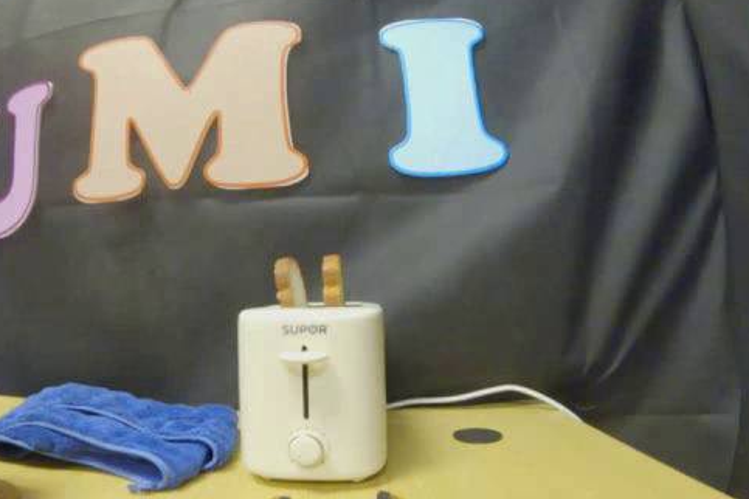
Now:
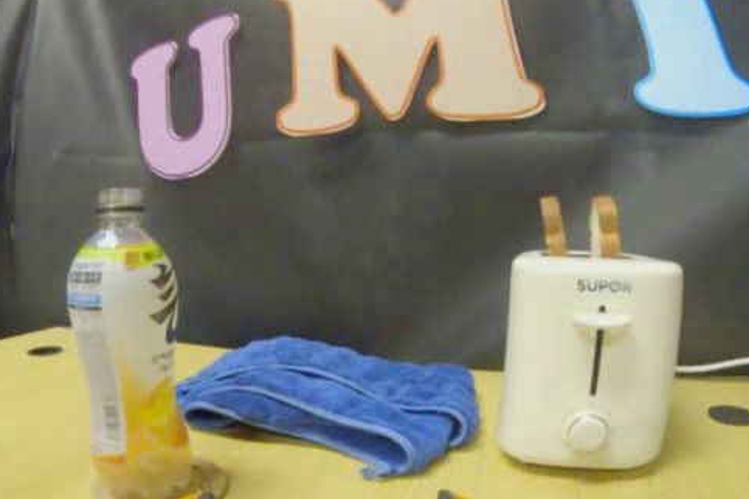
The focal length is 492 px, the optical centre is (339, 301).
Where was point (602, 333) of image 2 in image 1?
[306, 368]
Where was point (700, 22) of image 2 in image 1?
[462, 86]
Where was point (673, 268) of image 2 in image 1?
[372, 311]
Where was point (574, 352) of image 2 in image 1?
[287, 384]
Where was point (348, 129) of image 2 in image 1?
[135, 197]
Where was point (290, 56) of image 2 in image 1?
[90, 127]
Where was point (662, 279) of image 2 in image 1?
[358, 321]
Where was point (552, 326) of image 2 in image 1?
[268, 364]
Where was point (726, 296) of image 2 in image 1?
[474, 332]
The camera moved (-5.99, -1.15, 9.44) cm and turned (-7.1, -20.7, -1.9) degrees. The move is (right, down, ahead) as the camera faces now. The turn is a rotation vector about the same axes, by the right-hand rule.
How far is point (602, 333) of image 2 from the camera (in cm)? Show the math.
Match in image 1: (306, 368)
Lens distortion: too large to triangulate
Depth ≈ 30.7 cm
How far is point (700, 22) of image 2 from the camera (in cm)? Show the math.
Match in image 1: (462, 86)
Lens distortion: too large to triangulate
Depth ≈ 43.1 cm
